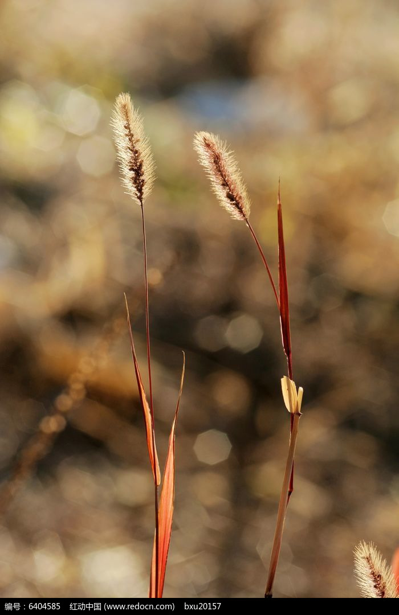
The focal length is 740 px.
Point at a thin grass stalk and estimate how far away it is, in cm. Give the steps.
Pixel: (137, 189)
Edge pixels: (129, 97), (155, 587)
Apparent size = √((155 − 129)² + (587 − 97)²) = 491 px
Actual size ≈ 22.6 cm
Depth = focal length × actual size ÷ apparent size = 740 × 22.6 ÷ 491 = 34.1 cm
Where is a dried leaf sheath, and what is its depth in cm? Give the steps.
Pixel: (166, 507)
Edge pixels: (156, 596), (184, 356)
Apparent size = √((184 − 156)² + (596 − 356)²) = 242 px
Actual size ≈ 11.5 cm
Depth = focal length × actual size ÷ apparent size = 740 × 11.5 ÷ 242 = 35.2 cm
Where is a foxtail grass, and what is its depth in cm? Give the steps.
Pixel: (140, 189)
Edge pixels: (125, 93), (162, 591)
Apparent size = √((162 − 125)² + (591 − 93)²) = 499 px
Actual size ≈ 23.0 cm
Depth = focal length × actual size ÷ apparent size = 740 × 23.0 ÷ 499 = 34.1 cm
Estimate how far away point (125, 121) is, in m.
0.337
